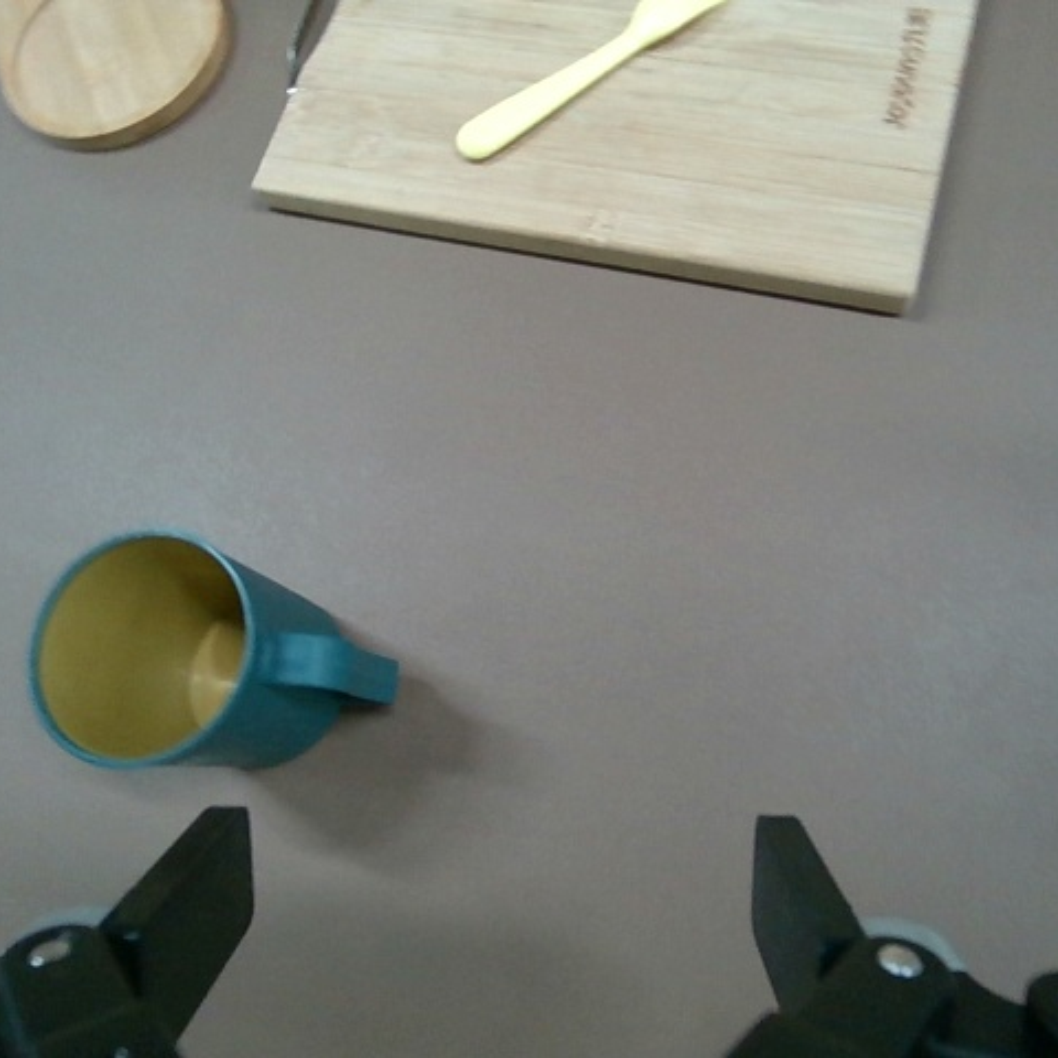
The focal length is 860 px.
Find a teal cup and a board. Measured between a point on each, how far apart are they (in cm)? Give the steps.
Teal cup: at (177, 655), depth ≈ 36.3 cm
Board: at (763, 153), depth ≈ 39.7 cm
Difference in the image plane ≈ 34.6 cm
Depth difference = 39.7 - 36.3 = 3.4 cm
Straight-line distance = √(difference in the image plane² + depth difference²) = √(34.6² + 3.4²) = 34.8 cm
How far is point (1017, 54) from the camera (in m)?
0.410
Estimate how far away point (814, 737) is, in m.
0.338
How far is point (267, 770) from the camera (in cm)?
36.7
